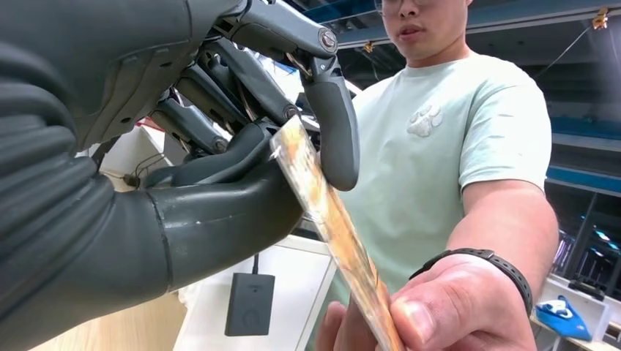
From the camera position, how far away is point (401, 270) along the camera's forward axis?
57.6 cm

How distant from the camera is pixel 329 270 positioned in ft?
1.766

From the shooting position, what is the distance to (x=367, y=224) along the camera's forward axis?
62.4cm
